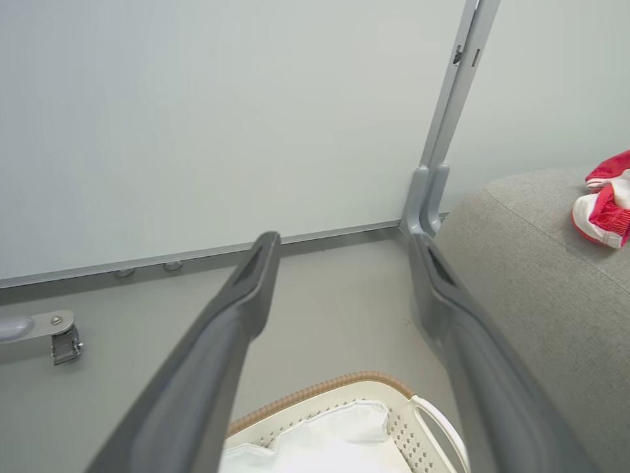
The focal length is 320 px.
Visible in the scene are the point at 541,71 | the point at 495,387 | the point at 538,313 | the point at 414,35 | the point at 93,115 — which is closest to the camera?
the point at 495,387

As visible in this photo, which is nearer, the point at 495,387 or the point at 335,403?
the point at 495,387

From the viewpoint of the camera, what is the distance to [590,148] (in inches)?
37.36

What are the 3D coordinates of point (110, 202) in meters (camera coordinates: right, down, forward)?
(-0.343, -0.058, 0.550)

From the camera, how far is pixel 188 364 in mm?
65

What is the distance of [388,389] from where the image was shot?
0.41 m

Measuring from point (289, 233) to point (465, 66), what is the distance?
518 mm

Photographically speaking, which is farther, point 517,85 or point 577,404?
point 517,85

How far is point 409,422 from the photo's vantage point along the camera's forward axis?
15.68 inches

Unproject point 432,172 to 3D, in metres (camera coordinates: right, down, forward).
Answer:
(0.292, -0.160, 0.775)

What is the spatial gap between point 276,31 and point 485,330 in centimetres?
53.9

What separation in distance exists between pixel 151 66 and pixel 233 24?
13.1 centimetres

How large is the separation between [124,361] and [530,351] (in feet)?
2.06

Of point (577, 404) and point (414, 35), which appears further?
point (414, 35)

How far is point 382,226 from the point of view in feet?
2.70

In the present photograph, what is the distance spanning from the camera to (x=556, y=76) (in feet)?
2.38

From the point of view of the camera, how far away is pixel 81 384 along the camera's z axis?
52.0cm

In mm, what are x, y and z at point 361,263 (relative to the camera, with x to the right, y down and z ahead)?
(117, 68, 797)

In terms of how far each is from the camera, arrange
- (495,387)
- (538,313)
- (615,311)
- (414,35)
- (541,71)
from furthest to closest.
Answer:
(541,71) → (414,35) → (538,313) → (615,311) → (495,387)

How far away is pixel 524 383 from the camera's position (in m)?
0.06

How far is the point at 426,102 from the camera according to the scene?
2.131 feet

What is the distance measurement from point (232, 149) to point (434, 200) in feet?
1.72

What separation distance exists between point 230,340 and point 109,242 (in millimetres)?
629
